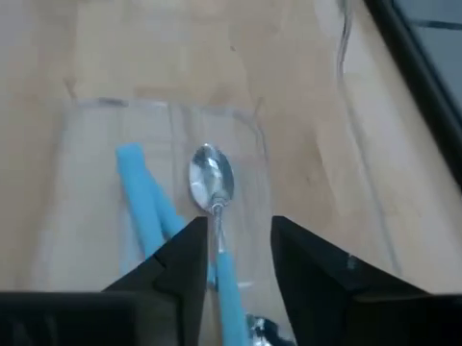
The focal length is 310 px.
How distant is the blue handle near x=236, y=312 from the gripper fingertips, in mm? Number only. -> 77
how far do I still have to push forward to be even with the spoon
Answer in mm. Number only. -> 96
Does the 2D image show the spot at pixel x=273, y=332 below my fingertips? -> yes
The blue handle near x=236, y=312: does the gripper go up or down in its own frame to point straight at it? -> down
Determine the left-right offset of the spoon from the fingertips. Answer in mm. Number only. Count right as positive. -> -10
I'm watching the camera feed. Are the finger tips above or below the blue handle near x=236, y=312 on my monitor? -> above
